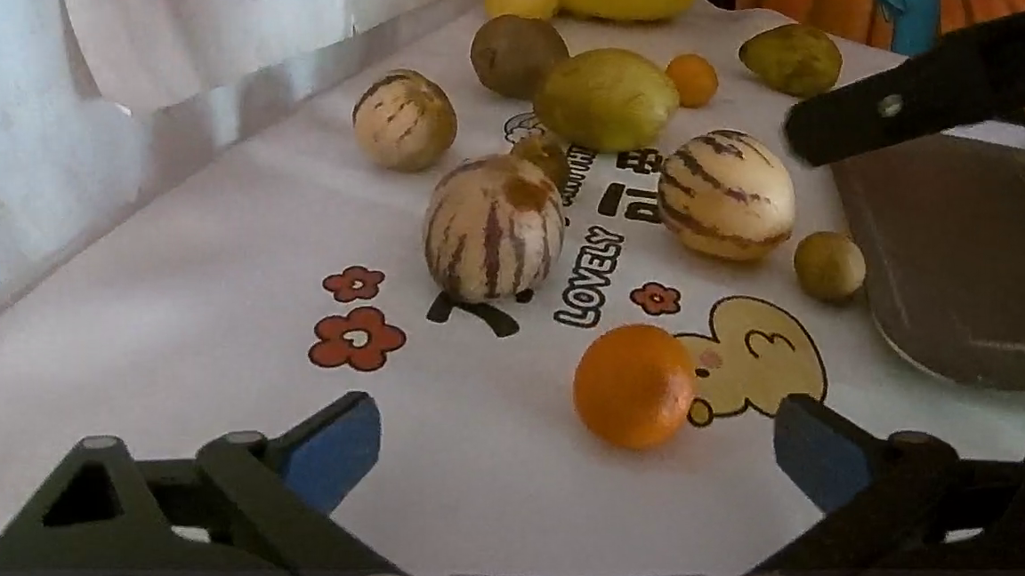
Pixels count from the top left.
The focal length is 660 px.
> Does reaching the kiwi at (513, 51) with the camera take a longer move than reaching the small orange at (637, 372)?
Yes.
> Under the convention that brightness falls off with distance from the lens in a depth image, which object shows up more dimly, the small orange at (637, 372) or the kiwi?
The kiwi.
> If you cropped rows off the top of the photo one at a time, which of the small orange at (637, 372) or the kiwi would disappear first?
The kiwi.
> Suppose the wrist-camera picture is spun 180 degrees. Of the small orange at (637, 372) or the kiwi, which ends up closer to the image's bottom?
The kiwi.
